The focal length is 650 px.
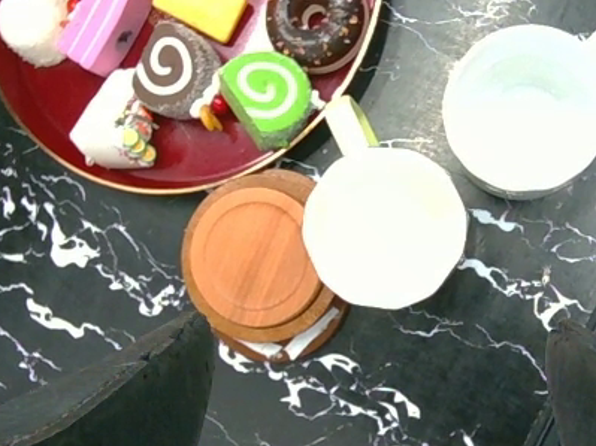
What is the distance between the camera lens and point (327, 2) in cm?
42.3

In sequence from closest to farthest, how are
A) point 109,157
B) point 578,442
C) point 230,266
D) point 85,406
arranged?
point 85,406
point 578,442
point 230,266
point 109,157

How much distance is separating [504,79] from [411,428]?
0.773 ft

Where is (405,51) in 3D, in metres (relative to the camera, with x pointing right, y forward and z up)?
(0.074, 0.438, 0.116)

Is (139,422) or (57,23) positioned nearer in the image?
(139,422)

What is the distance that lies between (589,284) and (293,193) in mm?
200

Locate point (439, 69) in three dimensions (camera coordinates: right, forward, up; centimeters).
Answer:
(9.6, 43.0, 10.3)

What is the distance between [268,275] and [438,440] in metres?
0.159

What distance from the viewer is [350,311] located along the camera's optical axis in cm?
44.1

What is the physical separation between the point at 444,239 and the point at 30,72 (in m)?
0.356

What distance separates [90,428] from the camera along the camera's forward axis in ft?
0.302

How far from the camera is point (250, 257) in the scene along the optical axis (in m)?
0.420

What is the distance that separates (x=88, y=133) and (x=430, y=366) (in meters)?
0.274

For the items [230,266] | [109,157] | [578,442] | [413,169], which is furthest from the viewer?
[109,157]

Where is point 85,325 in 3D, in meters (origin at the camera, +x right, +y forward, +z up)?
(-0.154, 0.499, -0.077)

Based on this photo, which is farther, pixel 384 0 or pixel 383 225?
pixel 384 0

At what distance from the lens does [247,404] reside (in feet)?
1.508

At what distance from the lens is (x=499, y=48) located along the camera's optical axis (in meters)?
0.333

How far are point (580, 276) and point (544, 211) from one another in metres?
0.049

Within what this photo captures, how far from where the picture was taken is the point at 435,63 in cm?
43.1

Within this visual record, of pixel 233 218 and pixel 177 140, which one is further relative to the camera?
pixel 177 140

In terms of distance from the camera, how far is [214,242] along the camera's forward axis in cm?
42.7

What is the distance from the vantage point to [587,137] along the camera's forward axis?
0.317 m
